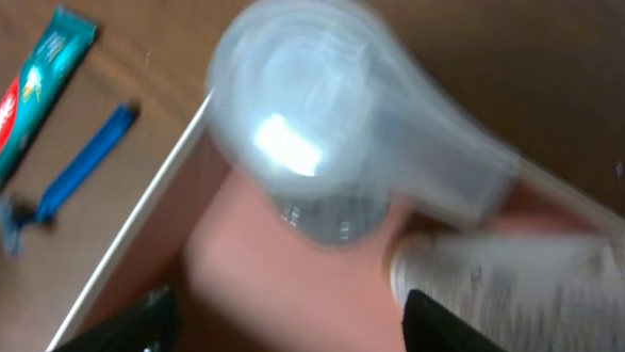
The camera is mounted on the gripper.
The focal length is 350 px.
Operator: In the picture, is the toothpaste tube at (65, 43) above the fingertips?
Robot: yes
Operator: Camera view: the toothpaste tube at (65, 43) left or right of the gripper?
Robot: left
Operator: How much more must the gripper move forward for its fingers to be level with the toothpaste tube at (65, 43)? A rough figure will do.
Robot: 0.17 metres
